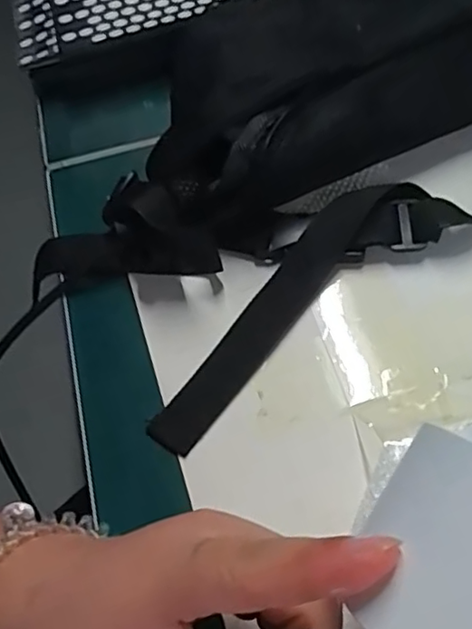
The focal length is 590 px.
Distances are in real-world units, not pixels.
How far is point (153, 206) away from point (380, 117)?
0.136m

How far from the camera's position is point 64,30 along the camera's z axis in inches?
16.69

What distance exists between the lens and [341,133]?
328 mm

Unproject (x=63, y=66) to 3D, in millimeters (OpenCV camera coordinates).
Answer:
(-112, -162, 415)

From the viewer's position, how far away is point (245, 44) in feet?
1.118

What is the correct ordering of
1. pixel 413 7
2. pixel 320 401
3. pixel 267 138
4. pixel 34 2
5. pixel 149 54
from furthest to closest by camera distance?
pixel 34 2 → pixel 149 54 → pixel 413 7 → pixel 267 138 → pixel 320 401

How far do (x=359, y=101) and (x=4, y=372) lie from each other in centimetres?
28.5

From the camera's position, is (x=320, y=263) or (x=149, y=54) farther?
(x=149, y=54)

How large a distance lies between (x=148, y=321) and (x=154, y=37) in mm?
199

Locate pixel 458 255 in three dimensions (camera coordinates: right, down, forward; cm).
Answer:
(11.9, -3.1, 31.0)

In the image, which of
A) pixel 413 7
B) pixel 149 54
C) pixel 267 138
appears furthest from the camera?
pixel 149 54

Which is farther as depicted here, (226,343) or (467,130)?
(467,130)

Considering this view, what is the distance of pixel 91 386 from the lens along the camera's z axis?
0.290 metres

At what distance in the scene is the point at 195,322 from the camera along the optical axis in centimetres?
31.0

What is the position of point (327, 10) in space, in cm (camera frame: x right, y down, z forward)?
(5.3, -17.1, 34.8)

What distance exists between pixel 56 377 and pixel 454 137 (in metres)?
0.302

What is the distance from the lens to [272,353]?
0.294 m

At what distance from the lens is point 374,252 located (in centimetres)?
31.1

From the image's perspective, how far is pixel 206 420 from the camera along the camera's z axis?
28.0 cm

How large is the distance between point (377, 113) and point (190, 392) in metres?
0.185

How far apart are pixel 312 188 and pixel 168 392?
141 mm

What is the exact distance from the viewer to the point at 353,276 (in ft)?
1.020

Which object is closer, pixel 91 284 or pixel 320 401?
pixel 320 401
